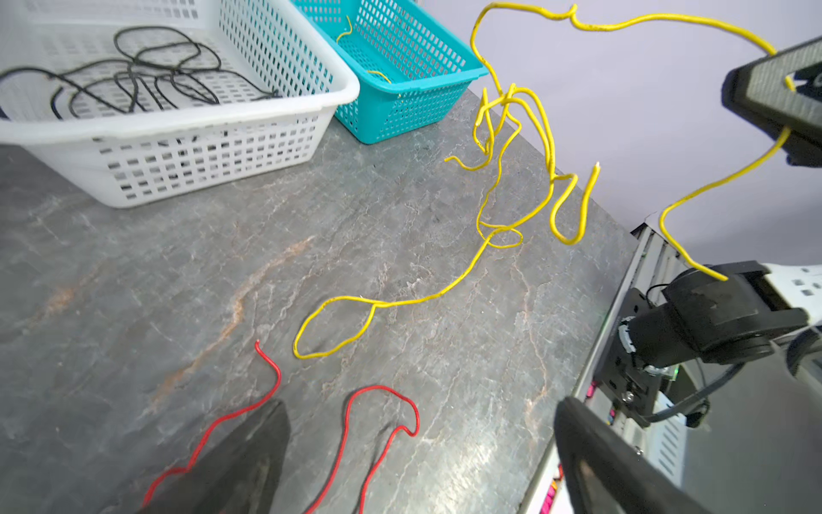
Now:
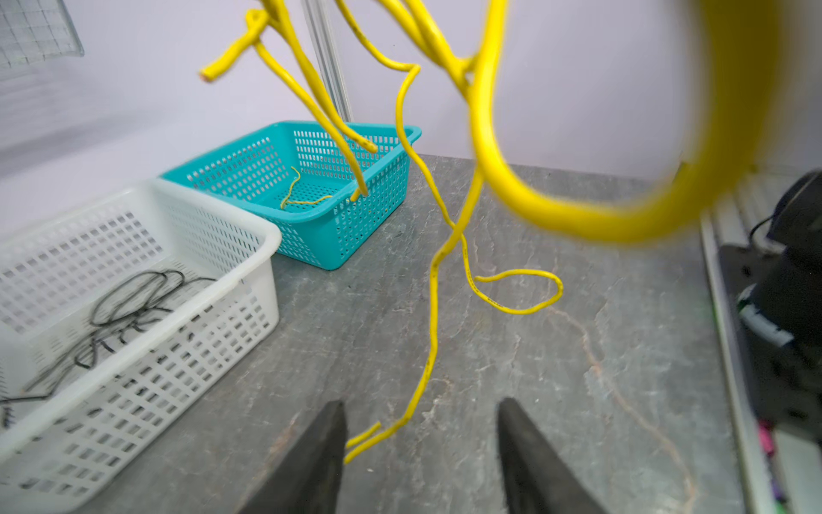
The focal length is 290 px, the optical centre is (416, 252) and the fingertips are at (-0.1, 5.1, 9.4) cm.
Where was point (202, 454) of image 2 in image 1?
[229, 224]
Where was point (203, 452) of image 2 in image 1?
[229, 223]
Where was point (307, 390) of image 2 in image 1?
[324, 224]
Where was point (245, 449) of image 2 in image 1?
[266, 239]
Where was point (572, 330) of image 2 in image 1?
[521, 285]
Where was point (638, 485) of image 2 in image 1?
[518, 378]
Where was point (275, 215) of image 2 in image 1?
[354, 67]
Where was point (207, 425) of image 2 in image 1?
[234, 206]
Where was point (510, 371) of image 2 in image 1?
[473, 287]
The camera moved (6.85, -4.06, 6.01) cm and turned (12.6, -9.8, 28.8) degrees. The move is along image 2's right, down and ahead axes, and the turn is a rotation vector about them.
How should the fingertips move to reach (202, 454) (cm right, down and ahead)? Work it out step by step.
In image 1: (229, 224)
Lens distortion: small
With the camera's turn undone = (229, 224) rotated by (-12.6, 9.8, -28.8) degrees = (310, 362)
Disparity in x = 310 − 202 = 108 px
Pixels from centre = 310 − 416 = -106 px
Depth = (focal length × move right − pixels from centre × move ahead) ÷ disparity = (290 × 6.85 − (-106) × 6.01) ÷ 108 = (1986.5 − (-637.06)) ÷ 108 = 2623.56 ÷ 108 = 24.3 cm
Right of the camera ≈ -18.0 cm
Down from the camera ≈ 15.8 cm
Offset = (right, down, depth) − fingertips = (-18.0, 15.8, 24.3) − (-0.1, 5.1, 9.4) = (-17.9, 10.7, 14.9) cm
Would the fingertips close on that exact spot? no
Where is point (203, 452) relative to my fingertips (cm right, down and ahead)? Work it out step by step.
In image 1: (229, 223)
Lens distortion: small
With the camera's turn undone = (229, 223) rotated by (-12.6, 9.8, -28.8) degrees = (310, 362)
Disparity in x = 310 − 203 = 107 px
Pixels from centre = 310 − 416 = -106 px
Depth = (focal length × move right − pixels from centre × move ahead) ÷ disparity = (290 × 6.85 − (-106) × 6.01) ÷ 107 = (1986.5 − (-637.06)) ÷ 107 = 2623.56 ÷ 107 = 24.5 cm
Right of the camera ≈ -18.1 cm
Down from the camera ≈ 15.8 cm
Offset = (right, down, depth) − fingertips = (-18.1, 15.8, 24.5) − (-0.1, 5.1, 9.4) = (-18.0, 10.7, 15.1) cm
Would the fingertips close on that exact spot? no
